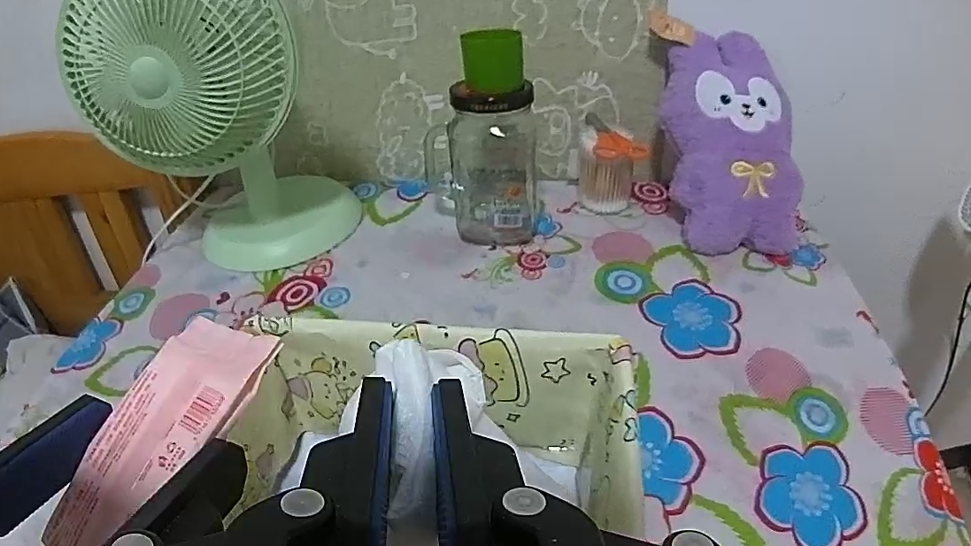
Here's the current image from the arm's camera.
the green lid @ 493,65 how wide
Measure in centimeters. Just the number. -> 4.9
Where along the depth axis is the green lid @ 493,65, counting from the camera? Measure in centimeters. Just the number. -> 41.3
